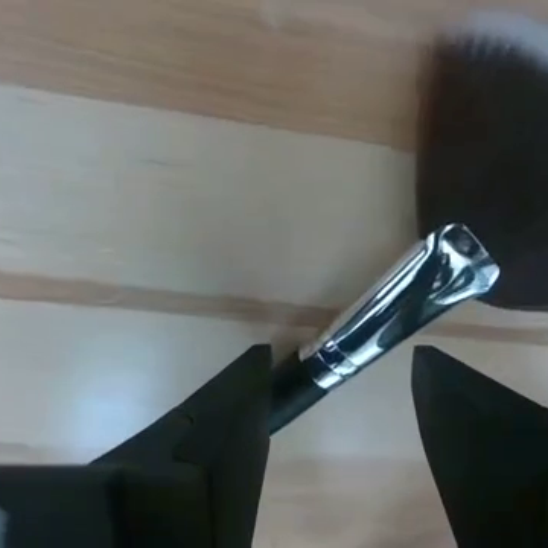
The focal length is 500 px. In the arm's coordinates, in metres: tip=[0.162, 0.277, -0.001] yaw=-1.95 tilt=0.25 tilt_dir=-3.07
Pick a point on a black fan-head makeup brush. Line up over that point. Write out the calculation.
Black fan-head makeup brush: at (538, 181)
Going straight down, the gripper lands at: (339, 349)
Gap right in the picture ≈ 0.042 m
Gap up in the picture ≈ 0.036 m
Picture right, in the arm's axes = (cos(yaw), sin(yaw)) = (cos(-1.95), sin(-1.95)) = (-0.370, -0.929)
Picture up, in the arm's axes = (-sin(yaw), cos(yaw)) = (0.929, -0.370)
Move = gap right × picture right + gap up × picture up = 0.042 × (-0.370, -0.929) + 0.036 × (0.929, -0.370) = (0.018, -0.052) m
Target = tip + move = (0.162, 0.277) + (0.018, -0.052) = (0.180, 0.225) m
Length of the move = √(0.018² + (-0.052)²) = 0.055 m
Already lined up (within 0.02 m)? 0.055 ≥ 0.02, so no
